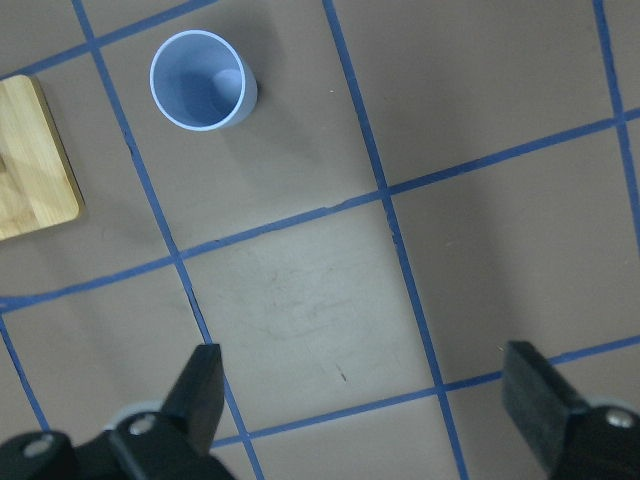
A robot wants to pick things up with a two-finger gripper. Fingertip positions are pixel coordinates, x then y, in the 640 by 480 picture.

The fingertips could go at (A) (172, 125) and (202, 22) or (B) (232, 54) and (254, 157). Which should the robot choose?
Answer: A

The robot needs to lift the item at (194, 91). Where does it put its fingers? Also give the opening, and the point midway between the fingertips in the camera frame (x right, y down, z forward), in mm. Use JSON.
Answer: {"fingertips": [[191, 135], [217, 29]], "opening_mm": 90, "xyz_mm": [-105, -131, 395]}

